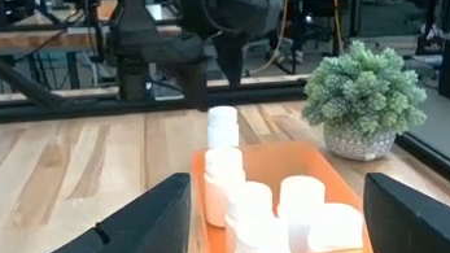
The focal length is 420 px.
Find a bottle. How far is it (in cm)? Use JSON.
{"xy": [225, 175], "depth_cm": 39.8}
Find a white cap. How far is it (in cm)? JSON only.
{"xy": [262, 234], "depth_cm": 30.4}
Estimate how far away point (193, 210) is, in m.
0.454
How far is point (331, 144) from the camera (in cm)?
55.6
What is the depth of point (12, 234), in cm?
41.3
